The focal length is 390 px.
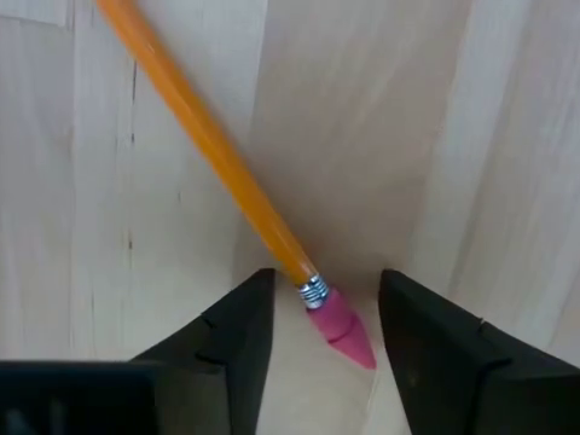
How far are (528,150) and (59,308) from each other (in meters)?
0.133

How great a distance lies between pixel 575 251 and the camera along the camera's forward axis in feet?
0.323

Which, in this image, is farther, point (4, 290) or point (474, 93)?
point (4, 290)

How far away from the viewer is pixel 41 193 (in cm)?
10.5

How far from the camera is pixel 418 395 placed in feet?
0.257

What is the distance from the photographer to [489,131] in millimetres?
93

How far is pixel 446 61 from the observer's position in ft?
0.295

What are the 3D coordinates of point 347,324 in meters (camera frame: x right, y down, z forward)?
(0.015, 0.029, 0.104)

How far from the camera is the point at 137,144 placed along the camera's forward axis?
9.9 cm

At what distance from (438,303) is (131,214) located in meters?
0.079

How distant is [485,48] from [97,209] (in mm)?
104

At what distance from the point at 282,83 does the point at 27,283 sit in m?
0.091

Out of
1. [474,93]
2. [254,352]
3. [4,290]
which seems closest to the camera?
[254,352]

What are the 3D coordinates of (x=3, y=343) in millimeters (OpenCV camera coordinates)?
(-87, 38, 117)

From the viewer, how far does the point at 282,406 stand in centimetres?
11.6

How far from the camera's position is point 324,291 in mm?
102

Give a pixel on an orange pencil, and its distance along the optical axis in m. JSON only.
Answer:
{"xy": [206, 152], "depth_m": 0.096}
